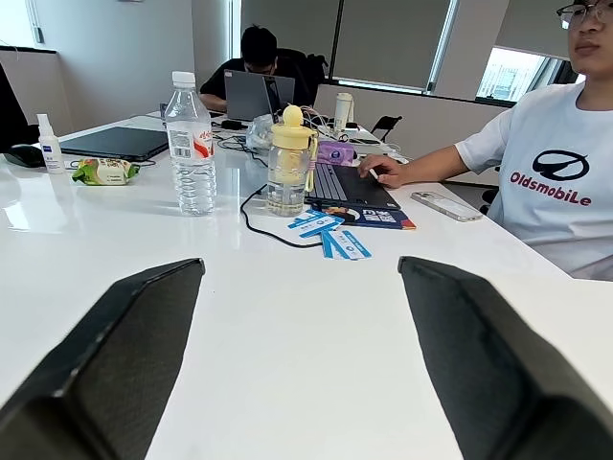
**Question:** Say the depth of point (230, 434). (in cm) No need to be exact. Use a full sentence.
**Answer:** The estimated depth of point (230, 434) from the camera is 22 cm.

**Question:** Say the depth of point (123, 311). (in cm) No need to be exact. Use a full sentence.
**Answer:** The estimated depth of point (123, 311) from the camera is 6 cm.

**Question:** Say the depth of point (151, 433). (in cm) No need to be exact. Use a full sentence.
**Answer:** The estimated depth of point (151, 433) from the camera is 7 cm.

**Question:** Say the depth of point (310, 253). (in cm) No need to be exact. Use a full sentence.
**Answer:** The estimated depth of point (310, 253) from the camera is 47 cm.

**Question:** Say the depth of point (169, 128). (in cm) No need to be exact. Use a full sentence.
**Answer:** The estimated depth of point (169, 128) from the camera is 45 cm.

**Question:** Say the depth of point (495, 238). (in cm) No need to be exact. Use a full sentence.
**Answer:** The estimated depth of point (495, 238) from the camera is 65 cm.

